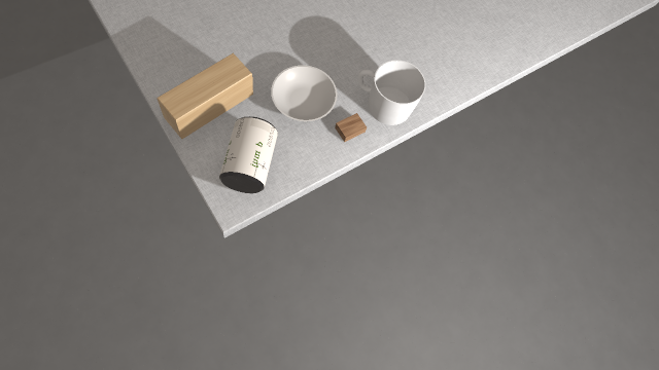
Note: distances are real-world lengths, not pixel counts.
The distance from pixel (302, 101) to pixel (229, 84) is 0.143 metres.
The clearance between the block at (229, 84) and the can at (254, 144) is 0.048 metres.
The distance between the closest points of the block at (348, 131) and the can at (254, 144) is 0.111 metres.
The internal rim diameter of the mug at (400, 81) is 0.088 metres.
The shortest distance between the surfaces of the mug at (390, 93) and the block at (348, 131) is 0.029 metres.
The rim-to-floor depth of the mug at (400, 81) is 0.076 metres.
